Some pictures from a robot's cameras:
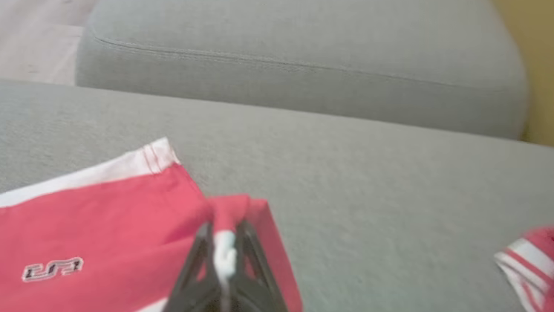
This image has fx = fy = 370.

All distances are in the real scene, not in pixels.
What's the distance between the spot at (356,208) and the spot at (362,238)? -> About 23 mm
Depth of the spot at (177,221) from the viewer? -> About 185 mm
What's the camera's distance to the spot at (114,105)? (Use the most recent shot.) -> About 280 mm
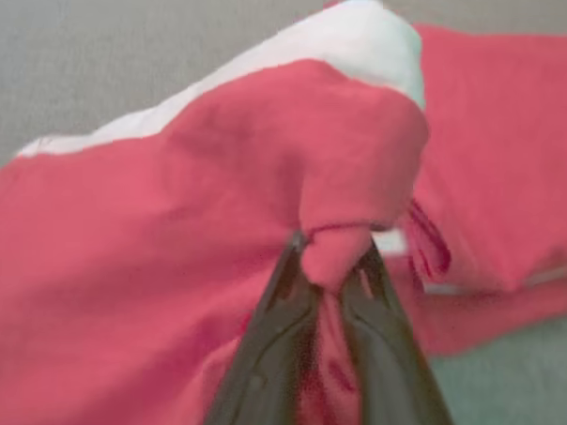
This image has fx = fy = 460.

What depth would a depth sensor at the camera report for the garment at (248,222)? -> About 111 mm
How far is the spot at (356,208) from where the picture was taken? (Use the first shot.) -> About 230 mm
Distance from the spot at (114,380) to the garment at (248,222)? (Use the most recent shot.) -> About 50 mm
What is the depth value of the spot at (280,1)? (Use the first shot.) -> About 462 mm
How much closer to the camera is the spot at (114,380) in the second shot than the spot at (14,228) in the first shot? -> 53 mm
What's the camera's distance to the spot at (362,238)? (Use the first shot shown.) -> About 212 mm
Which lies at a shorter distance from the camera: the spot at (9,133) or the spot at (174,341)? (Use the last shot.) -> The spot at (174,341)
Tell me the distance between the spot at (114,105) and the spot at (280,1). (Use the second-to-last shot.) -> About 263 mm
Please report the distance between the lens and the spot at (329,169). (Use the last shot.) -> About 92 mm
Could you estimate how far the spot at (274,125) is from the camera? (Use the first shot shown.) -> About 286 mm
